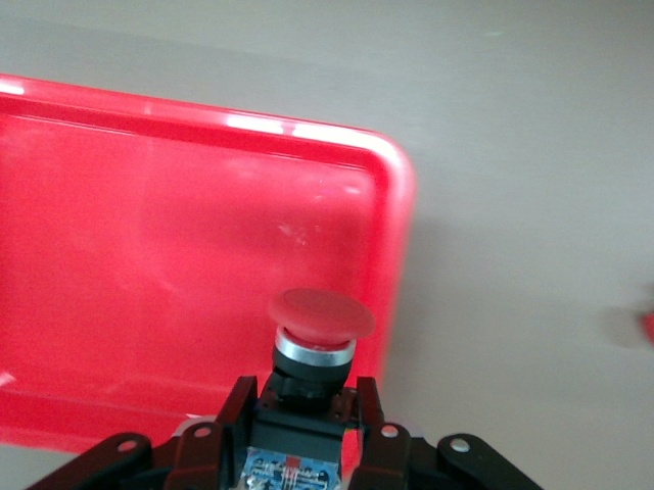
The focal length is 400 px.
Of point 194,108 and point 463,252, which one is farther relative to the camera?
point 463,252

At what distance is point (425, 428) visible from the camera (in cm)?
32.0

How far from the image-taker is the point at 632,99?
0.900 feet

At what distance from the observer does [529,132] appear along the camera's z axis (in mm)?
279

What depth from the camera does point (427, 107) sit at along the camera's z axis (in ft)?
0.91

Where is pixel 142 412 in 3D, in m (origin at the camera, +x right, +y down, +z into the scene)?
(-0.151, 0.131, 0.315)

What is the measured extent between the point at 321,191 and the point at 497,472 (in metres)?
0.22

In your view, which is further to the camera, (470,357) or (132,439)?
(470,357)

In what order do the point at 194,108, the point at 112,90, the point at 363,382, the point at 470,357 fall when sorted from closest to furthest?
the point at 363,382 < the point at 194,108 < the point at 112,90 < the point at 470,357

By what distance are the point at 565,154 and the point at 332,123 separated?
168 mm

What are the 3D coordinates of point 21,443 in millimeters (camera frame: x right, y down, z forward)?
(-228, 144, 292)

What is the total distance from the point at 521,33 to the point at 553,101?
5.1 centimetres

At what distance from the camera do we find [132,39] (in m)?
0.27

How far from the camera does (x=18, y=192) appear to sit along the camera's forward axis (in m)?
0.29

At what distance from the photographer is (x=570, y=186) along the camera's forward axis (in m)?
0.28

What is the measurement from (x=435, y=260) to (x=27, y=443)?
1.089 ft

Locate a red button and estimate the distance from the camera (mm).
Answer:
[321,314], 137 mm

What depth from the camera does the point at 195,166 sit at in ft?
0.93
